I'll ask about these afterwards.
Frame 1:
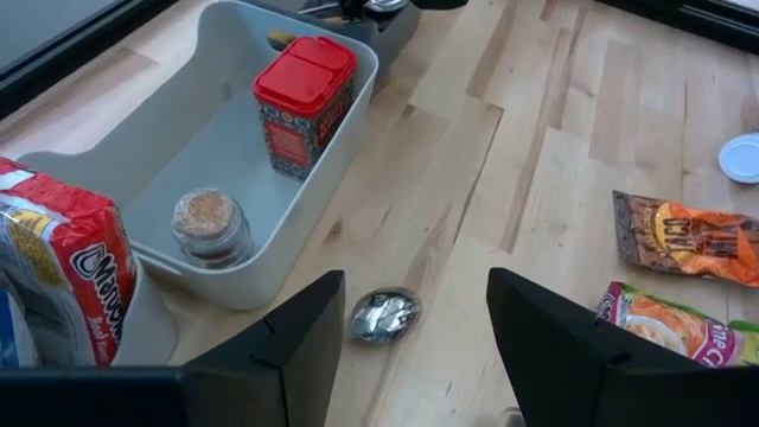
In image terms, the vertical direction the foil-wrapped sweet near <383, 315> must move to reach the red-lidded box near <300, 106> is up.
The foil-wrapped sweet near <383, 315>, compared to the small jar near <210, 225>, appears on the right side in the image.
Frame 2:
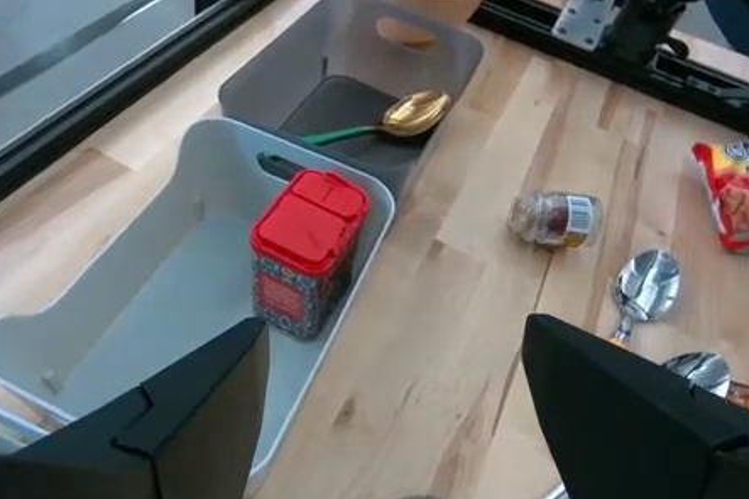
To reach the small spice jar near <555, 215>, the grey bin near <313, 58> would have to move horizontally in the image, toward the right.
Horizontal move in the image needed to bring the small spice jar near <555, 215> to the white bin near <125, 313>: left.
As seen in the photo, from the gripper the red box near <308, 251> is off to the left.
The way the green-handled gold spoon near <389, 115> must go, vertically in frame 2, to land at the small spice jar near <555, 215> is down.
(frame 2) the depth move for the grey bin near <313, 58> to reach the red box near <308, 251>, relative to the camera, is closer
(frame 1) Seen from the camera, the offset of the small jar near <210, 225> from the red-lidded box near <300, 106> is 4.2 centimetres left, 7.1 centimetres down and 2.8 centimetres back.
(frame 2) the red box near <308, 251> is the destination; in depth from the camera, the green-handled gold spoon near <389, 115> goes closer
